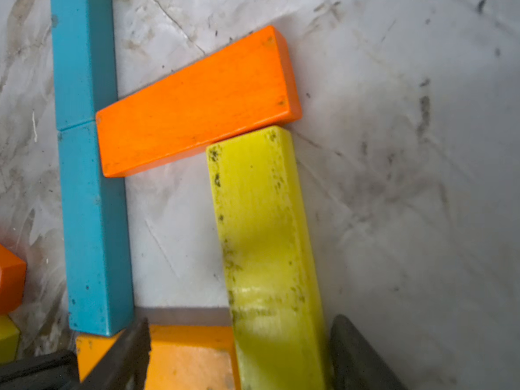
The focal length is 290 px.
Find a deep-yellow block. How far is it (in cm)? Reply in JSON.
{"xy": [259, 209], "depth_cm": 9.4}
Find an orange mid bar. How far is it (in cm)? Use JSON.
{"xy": [233, 94], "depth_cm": 10.0}
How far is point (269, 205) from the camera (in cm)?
9.2
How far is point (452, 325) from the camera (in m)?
0.082
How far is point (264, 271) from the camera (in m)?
0.093
